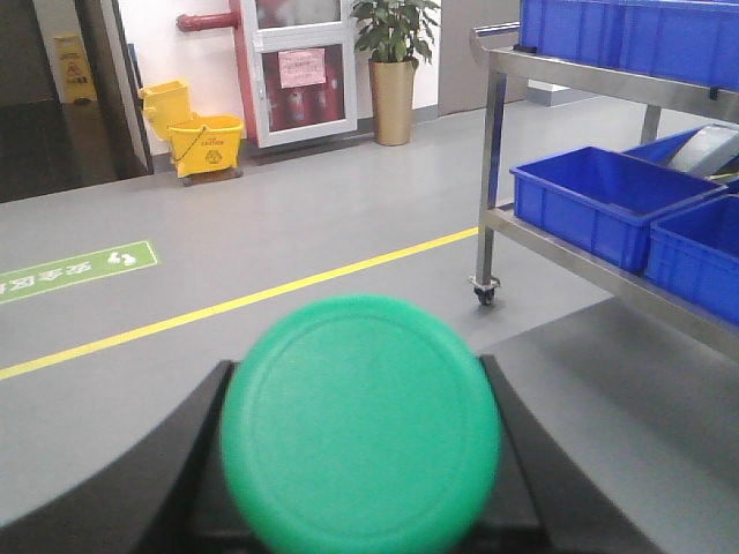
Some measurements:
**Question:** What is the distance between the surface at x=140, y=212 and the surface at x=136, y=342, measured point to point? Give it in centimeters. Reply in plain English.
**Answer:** The estimated distance from the surface at x=136, y=342 to the surface at x=140, y=212 is 120.3 centimeters.

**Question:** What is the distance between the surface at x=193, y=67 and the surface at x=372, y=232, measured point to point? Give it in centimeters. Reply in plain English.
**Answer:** The estimated distance from the surface at x=372, y=232 to the surface at x=193, y=67 is 159.7 centimeters.

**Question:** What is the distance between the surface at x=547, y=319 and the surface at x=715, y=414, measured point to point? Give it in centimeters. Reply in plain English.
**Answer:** The estimated distance from the surface at x=715, y=414 to the surface at x=547, y=319 is 56.5 centimeters.

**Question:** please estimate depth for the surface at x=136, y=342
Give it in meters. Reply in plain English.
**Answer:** The camera sees the surface at x=136, y=342 at a depth of 1.965 meters.

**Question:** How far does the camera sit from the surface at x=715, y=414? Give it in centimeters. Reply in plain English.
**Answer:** From where the picture was taken, the surface at x=715, y=414 is about 153.4 centimeters away.

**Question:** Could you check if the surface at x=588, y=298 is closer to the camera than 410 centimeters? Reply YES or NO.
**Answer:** YES.

